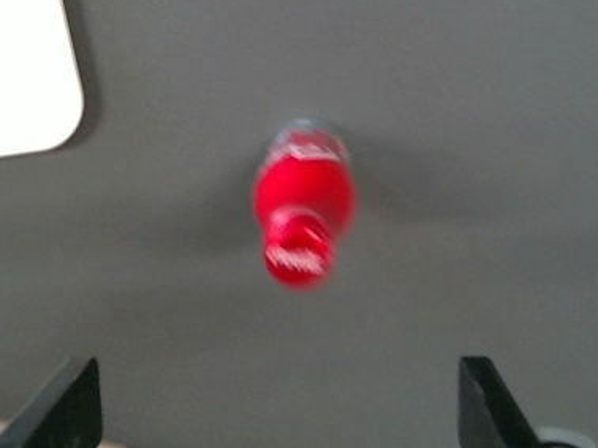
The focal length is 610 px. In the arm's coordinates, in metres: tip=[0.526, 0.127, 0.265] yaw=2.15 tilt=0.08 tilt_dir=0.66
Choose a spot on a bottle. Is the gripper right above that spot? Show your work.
Bottle: at (304, 200)
Spot straight below the gripper: (286, 244)
Gap right in the image ≈ 0.007 m
Gap up in the image ≈ 0.010 m
Image right, in the arm's axes = (cos(yaw), sin(yaw)) = (cos(2.15), sin(2.15)) = (-0.547, 0.837)
Image up, in the arm's axes = (-sin(yaw), cos(yaw)) = (-0.837, -0.547)
Move = gap right × image right + gap up × image up = 0.007 × (-0.547, 0.837) + 0.010 × (-0.837, -0.547) = (-0.012, 0.000) m
New position = tip + move = (0.526, 0.127) + (-0.012, 0.000) = (0.514, 0.127) m
Distance to move = √((-0.012)² + 0.000²) = 0.012 m
Lined up (within 0.02 m)? 0.012 < 0.02, so yes
